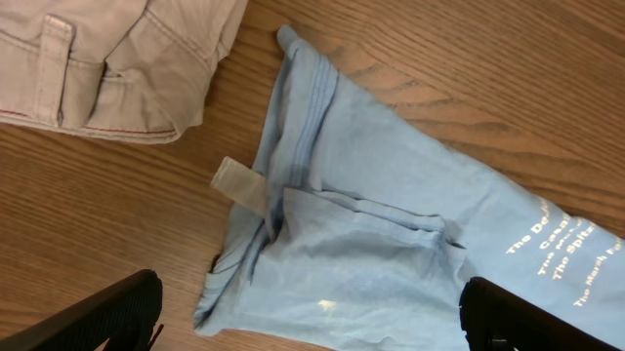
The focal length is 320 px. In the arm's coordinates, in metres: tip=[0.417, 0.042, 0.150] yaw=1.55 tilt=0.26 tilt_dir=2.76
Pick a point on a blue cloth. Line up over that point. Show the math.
Blue cloth: at (395, 219)
Where the gripper would land: (294, 181)
Error right in the image ≈ 0.080 m
Error up in the image ≈ -0.032 m
Image right, in the arm's axes = (cos(yaw), sin(yaw)) = (cos(1.55), sin(1.55)) = (0.021, 1.000)
Image up, in the arm's axes = (-sin(yaw), cos(yaw)) = (-1.000, 0.021)
Move = error right * image right + error up * image up = 0.080 * (0.021, 1.000) + (-0.032) * (-1.000, 0.021) = (0.034, 0.079) m
Target = tip + move = (0.417, 0.042) + (0.034, 0.079) = (0.451, 0.121) m
Length of the move = sqrt(0.034^2 + 0.079^2) = 0.086 m
Lined up before moving (within 0.02 m)? 0.086 >= 0.02, so no
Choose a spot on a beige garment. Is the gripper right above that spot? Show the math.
Beige garment: at (109, 59)
Where the gripper would land: (294, 181)
Error right in the image ≈ -0.099 m
Error up in the image ≈ 0.077 m
Image right, in the arm's axes = (cos(yaw), sin(yaw)) = (cos(1.55), sin(1.55)) = (0.021, 1.000)
Image up, in the arm's axes = (-sin(yaw), cos(yaw)) = (-1.000, 0.021)
Move = error right * image right + error up * image up = -0.099 * (0.021, 1.000) + 0.077 * (-1.000, 0.021) = (-0.079, -0.097) m
Target = tip + move = (0.417, 0.042) + (-0.079, -0.097) = (0.338, -0.055) m
Length of the move = sqrt((-0.079)^2 + (-0.097)^2) = 0.125 m
Lined up (within 0.02 m)? 0.125 >= 0.02, so no
